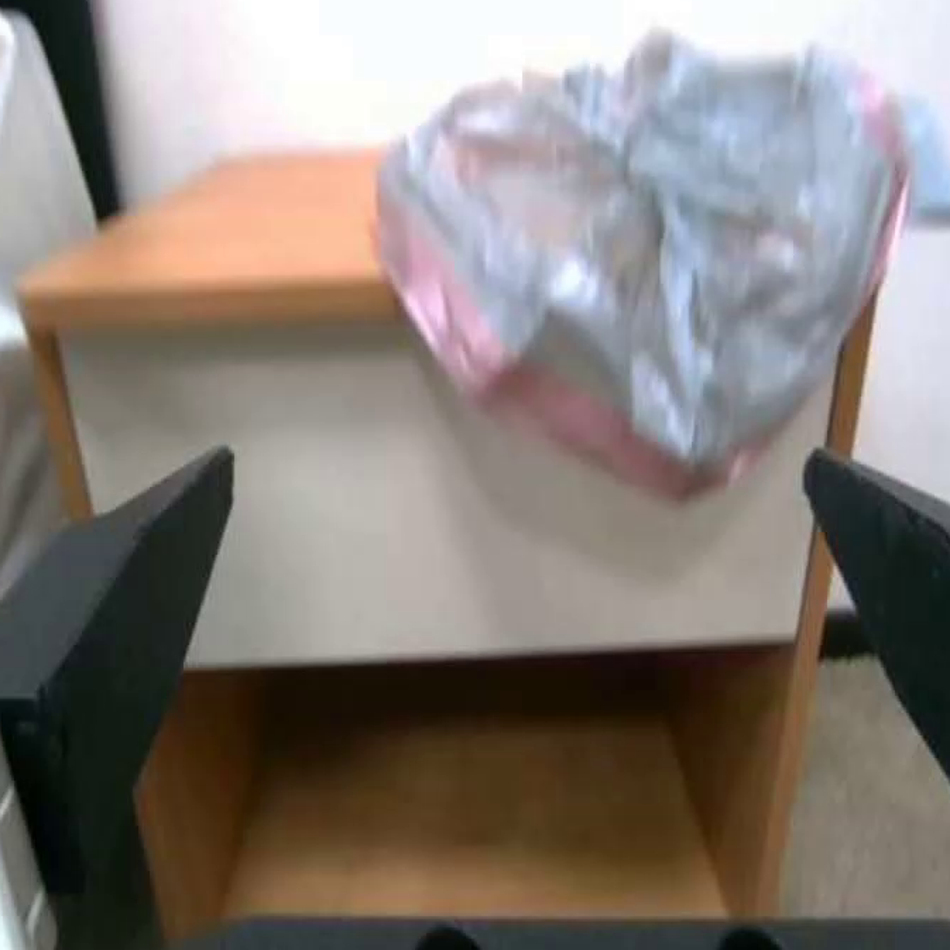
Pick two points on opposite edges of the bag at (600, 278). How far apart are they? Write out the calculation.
Physical span ≈ 17.4 cm
Endpoints: (527, 413), (721, 57)
Span in pixels = √((721 - 527)² + (413 - 57)²) = 405 px
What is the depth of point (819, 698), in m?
0.733
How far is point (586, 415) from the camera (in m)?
0.248
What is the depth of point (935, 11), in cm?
56.6
